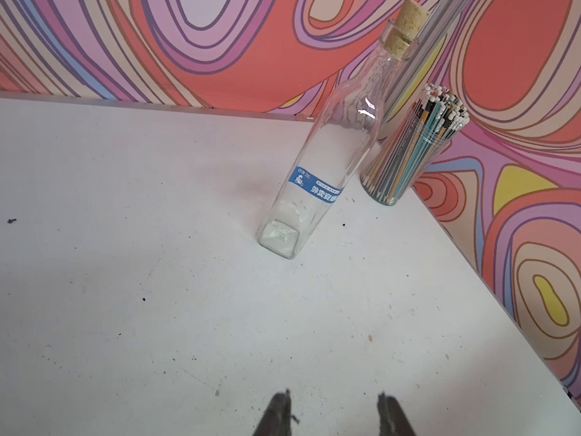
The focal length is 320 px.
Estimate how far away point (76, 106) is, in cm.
38.0
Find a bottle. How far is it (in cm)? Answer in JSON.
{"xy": [348, 123], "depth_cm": 28.4}
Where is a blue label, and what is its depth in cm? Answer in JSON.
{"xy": [304, 179], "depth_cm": 31.6}
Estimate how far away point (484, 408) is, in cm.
41.7
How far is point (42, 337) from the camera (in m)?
0.241
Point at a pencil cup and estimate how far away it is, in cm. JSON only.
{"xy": [409, 149], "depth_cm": 51.6}
